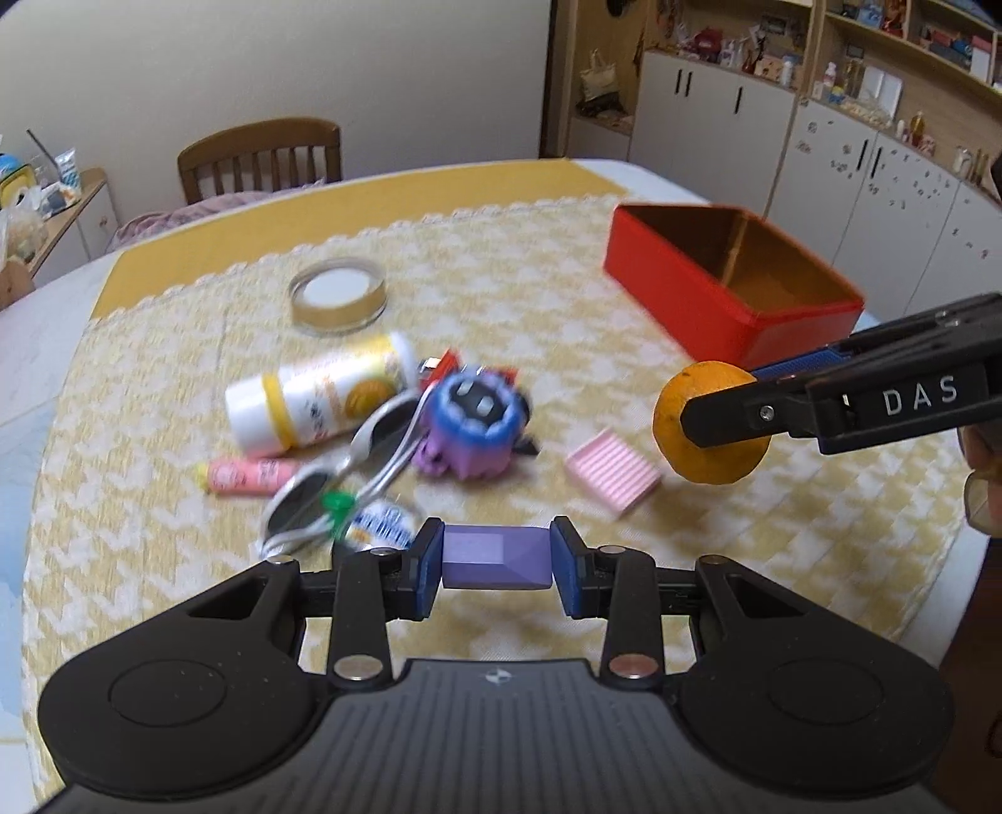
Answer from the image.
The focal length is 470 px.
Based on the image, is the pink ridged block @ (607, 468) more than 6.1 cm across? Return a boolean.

False

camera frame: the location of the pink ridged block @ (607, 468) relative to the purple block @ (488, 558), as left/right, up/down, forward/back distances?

6.2 cm to the right, then 1.7 cm up, then 10.5 cm forward

